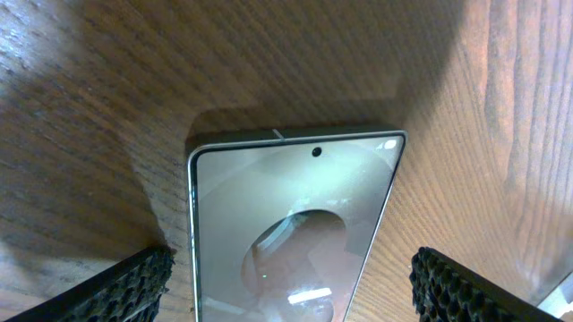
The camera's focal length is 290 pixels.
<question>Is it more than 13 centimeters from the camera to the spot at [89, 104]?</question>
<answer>no</answer>
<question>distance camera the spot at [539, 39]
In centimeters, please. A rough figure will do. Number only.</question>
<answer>13</answer>
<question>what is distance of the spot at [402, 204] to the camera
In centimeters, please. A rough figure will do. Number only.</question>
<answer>15</answer>
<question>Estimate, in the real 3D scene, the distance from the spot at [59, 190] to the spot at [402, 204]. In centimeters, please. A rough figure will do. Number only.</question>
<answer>14</answer>
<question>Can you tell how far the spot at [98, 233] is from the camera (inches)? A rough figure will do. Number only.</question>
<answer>3</answer>
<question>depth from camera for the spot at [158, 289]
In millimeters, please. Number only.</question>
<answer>96</answer>
